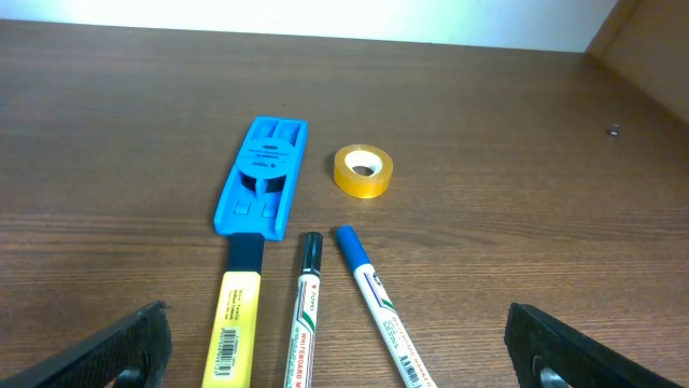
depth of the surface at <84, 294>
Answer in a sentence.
It's about 23.0 cm away.
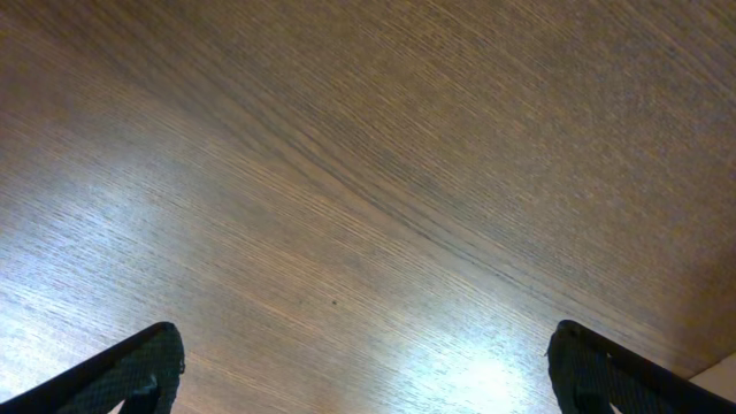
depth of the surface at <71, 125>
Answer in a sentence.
It's about 22.9 cm away.
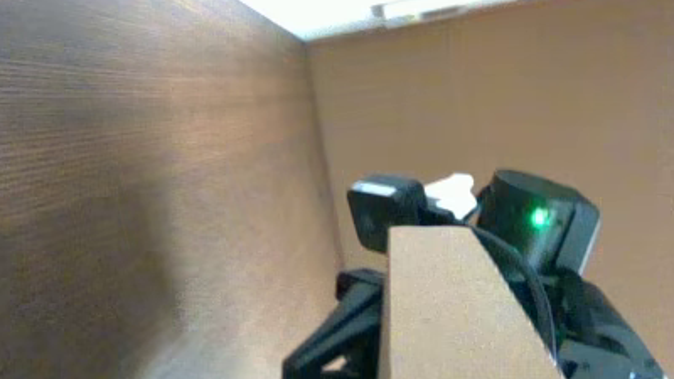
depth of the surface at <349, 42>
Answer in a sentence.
It's about 95.7 cm away.
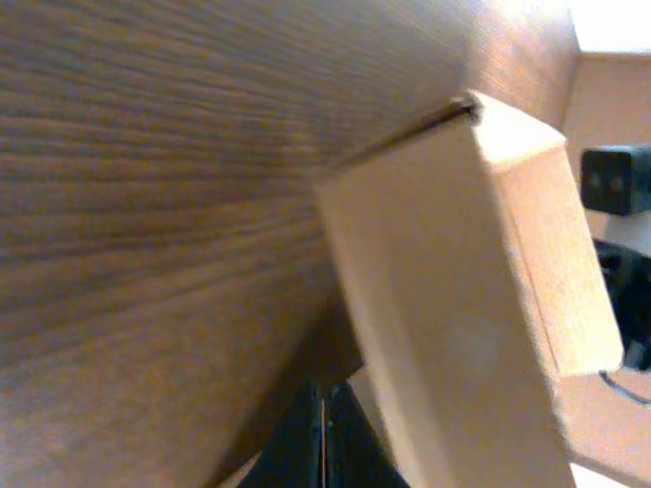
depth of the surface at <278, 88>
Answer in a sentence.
It's about 14.2 cm away.
